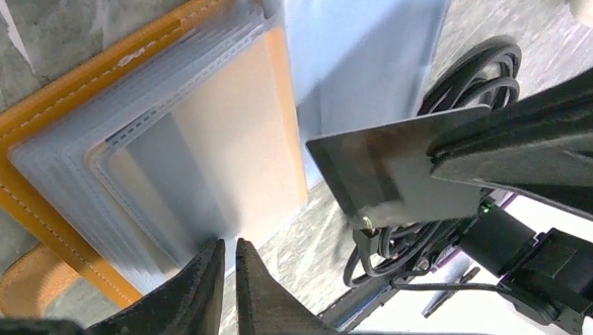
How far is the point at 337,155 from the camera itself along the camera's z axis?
0.157 m

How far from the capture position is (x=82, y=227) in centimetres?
10.5

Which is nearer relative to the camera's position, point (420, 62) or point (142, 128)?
point (142, 128)

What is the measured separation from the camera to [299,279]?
278 millimetres

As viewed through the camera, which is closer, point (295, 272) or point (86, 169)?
point (86, 169)

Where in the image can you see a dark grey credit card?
(383, 168)

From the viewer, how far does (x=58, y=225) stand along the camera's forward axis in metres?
0.106

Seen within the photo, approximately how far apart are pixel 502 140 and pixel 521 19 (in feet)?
0.542

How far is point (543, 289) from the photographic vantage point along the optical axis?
1.429ft

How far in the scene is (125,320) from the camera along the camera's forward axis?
75mm

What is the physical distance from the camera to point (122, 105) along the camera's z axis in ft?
0.300

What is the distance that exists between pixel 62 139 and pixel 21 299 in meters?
0.061

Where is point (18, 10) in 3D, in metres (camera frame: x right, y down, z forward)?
(-0.053, -0.030, 0.079)

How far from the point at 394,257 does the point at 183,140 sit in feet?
0.857

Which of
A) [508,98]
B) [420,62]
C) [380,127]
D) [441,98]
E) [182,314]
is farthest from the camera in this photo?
[508,98]

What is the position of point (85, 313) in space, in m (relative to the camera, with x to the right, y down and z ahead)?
(-0.075, 0.052, 0.145)

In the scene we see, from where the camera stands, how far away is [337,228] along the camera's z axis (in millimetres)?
267

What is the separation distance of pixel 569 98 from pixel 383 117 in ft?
0.211
